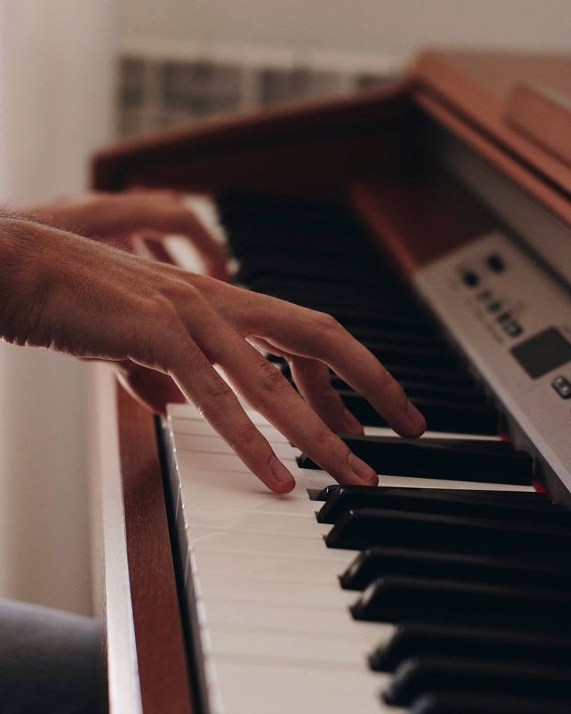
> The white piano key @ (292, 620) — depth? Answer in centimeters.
Close to 43.4 cm.
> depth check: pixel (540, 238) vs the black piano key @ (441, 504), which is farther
It would be pixel (540, 238).
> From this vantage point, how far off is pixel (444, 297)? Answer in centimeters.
69.0 cm or so.
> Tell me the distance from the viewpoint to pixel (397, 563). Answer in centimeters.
Close to 45.9 cm.
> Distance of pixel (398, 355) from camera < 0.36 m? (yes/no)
No
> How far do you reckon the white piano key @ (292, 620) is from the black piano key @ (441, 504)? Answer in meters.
My estimate is 0.087 m.
